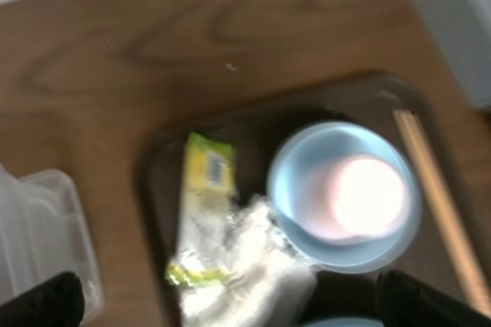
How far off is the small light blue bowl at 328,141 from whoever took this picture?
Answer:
It's roughly 272 millimeters from the lens.
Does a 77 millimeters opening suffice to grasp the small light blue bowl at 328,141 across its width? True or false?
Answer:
False.
